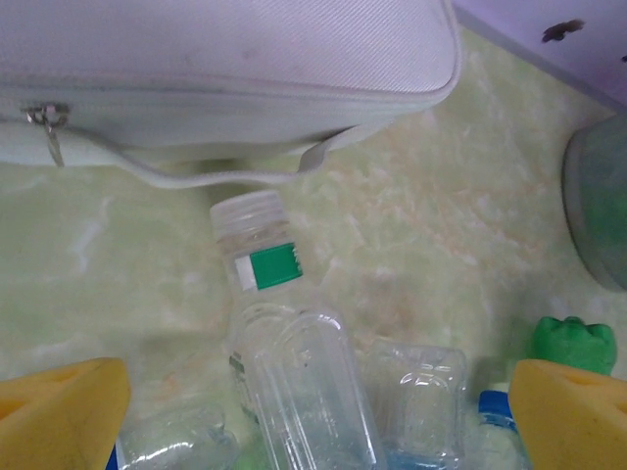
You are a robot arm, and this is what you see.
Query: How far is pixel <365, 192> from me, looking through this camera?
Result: 29.1 centimetres
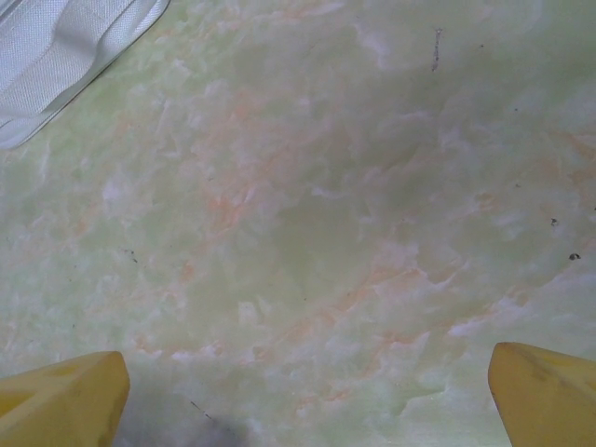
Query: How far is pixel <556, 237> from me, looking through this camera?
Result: 17.2 centimetres
